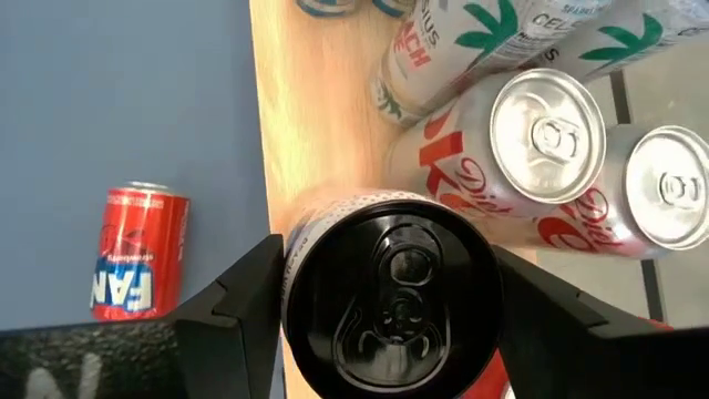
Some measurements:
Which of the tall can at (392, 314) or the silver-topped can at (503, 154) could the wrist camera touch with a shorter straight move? the tall can
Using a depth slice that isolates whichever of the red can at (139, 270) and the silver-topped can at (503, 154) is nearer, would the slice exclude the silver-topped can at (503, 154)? no
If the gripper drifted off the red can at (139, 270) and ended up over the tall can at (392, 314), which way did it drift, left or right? right
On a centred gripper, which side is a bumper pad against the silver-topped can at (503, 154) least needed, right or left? left
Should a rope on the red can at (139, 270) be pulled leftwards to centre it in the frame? no
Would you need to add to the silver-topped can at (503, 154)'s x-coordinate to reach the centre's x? no
